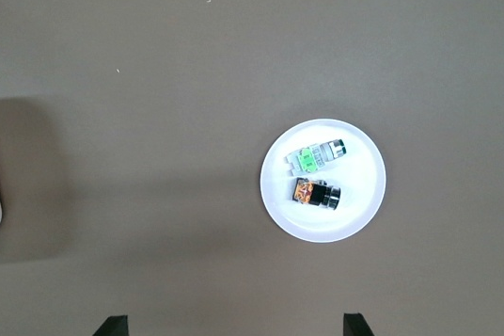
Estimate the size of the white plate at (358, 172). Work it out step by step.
Real size ~ 18.3 cm
Edge pixels: (260, 180), (385, 180)
Apparent size = 385 - 260 = 125 px
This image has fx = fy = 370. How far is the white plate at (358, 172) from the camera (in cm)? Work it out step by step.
Depth = focal length * real size / apparent size = 370 * 18.3 / 125 = 54.2 cm
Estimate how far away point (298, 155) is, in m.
0.522
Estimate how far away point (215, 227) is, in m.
0.572
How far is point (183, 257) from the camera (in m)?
0.581
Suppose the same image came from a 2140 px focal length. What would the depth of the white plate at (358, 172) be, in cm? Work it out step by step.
Depth = focal length * real size / apparent size = 2140 * 18.3 / 125 = 313.3 cm
